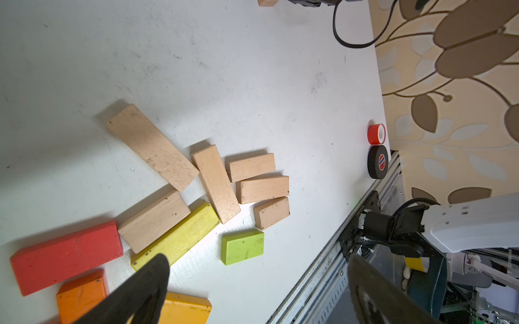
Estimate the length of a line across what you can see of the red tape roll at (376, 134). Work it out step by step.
Physical size ≈ 4.9 cm
Opposite edges: (377, 124), (377, 144)
Size in pixels = 144 - 124 = 20 px
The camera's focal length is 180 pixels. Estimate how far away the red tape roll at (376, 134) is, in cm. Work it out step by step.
Distance = focal length * physical size / size in pixels = 180 * 4.9 / 20 = 44.1 cm
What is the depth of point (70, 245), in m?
0.144
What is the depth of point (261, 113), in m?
0.269
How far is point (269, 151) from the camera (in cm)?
28.0
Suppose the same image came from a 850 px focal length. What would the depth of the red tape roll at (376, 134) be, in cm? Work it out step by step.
Distance = focal length * physical size / size in pixels = 850 * 4.9 / 20 = 208.2 cm
